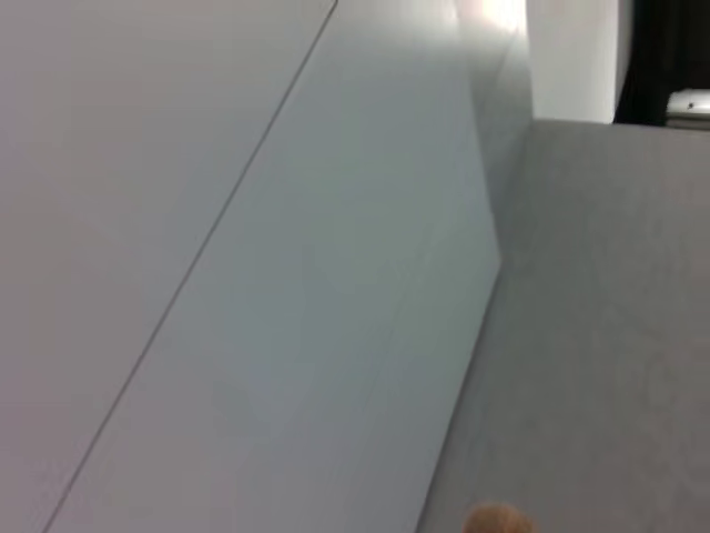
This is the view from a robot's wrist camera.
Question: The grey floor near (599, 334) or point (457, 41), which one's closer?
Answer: point (457, 41)

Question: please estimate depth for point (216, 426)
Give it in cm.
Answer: 53.6 cm

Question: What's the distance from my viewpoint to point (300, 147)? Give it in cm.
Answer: 57.9 cm

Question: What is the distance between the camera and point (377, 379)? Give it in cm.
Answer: 82.0 cm

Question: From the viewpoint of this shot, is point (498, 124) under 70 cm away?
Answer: no

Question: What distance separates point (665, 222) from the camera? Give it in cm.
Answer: 128.8 cm

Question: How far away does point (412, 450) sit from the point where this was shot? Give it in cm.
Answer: 98.6 cm

